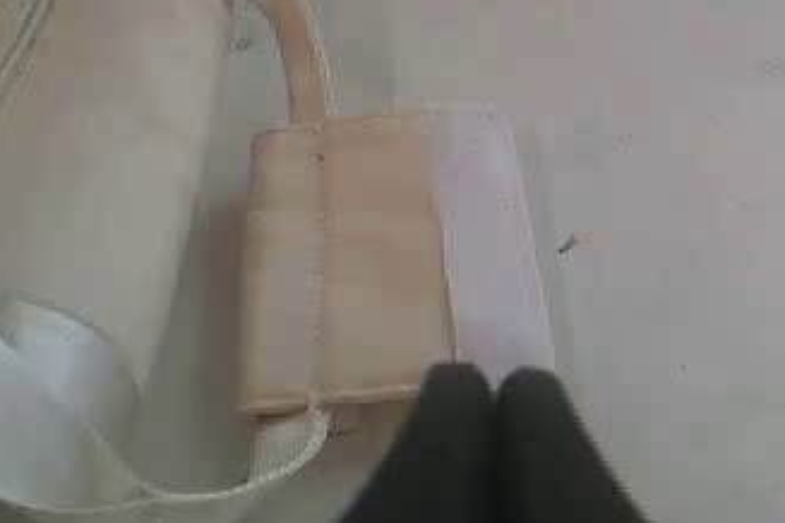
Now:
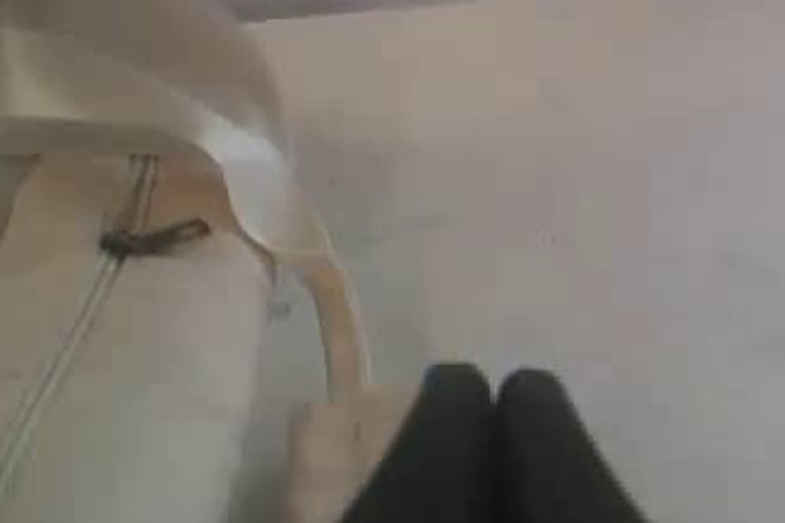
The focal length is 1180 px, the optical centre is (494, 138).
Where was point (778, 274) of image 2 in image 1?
[756, 12]
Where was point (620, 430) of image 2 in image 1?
[589, 162]
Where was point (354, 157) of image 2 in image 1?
out of view
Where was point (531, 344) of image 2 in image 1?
[500, 80]
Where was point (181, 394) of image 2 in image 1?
[133, 114]
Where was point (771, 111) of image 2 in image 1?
out of view
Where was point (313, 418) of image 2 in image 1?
[274, 146]
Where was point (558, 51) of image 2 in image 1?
out of view
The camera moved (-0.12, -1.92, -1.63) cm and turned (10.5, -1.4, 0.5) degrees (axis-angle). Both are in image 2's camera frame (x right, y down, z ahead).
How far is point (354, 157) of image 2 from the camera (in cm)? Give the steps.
In image 1: out of view, so can't triangulate
Estimated depth ≈ 59.5 cm
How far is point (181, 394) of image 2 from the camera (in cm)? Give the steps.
In image 1: (133, 114)
Lens distortion: small
Corrected for the turn = (133, 114) rotated by (-10.5, 1.4, -0.5) degrees = (161, 334)
Shift in y = 334 - 394 = -60 px
Pixels from centre = 334 - 138 = 196 px
Depth = (focal length · move down - pixels from centre · move ahead) / shift = (1180 · (-1.92) - 196 · (-1.63)) / (-60) = (-2265.6 - (-319.48)) / (-60) = -1946.12 / (-60) = 32.4 cm
